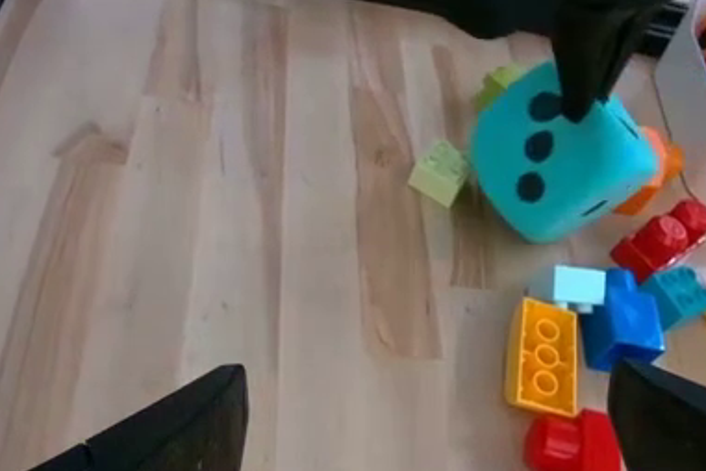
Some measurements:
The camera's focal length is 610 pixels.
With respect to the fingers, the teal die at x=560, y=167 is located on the right.
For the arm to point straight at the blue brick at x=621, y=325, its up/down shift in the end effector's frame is 0.074 meters down.
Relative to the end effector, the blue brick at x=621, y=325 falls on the right.
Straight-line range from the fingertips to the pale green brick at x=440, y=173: 0.289 meters.
